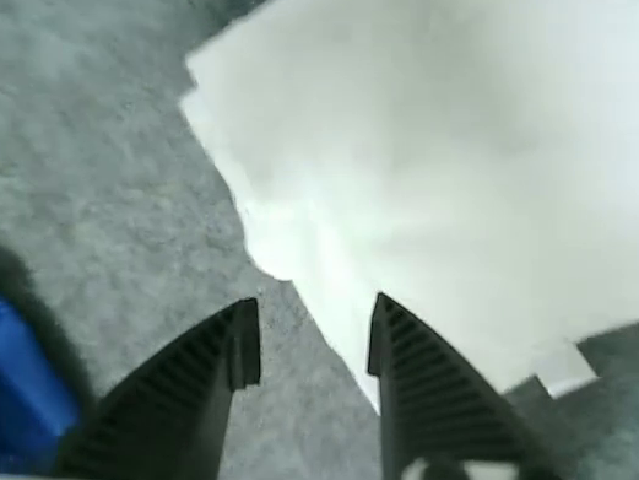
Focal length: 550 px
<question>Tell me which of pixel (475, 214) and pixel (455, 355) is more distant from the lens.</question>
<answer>Pixel (475, 214)</answer>
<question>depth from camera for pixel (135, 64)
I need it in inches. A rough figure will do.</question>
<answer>Approx. 7in</answer>
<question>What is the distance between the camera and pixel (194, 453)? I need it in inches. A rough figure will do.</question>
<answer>Approx. 3in</answer>
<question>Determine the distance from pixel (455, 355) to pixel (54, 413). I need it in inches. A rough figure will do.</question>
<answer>Approx. 6in</answer>
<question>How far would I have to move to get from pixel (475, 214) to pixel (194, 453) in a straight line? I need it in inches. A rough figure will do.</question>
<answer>Approx. 5in</answer>
